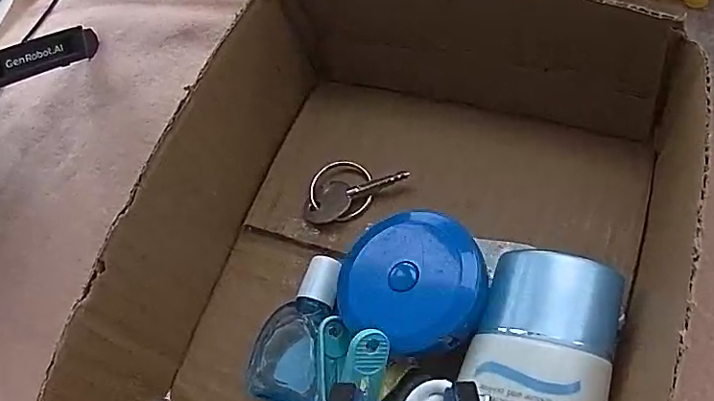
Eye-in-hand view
farther one between the cardboard box at pixel [544, 117] and the pale blue cap at pixel [566, 299]: cardboard box
the pale blue cap at pixel [566, 299] span (cm): 4.2
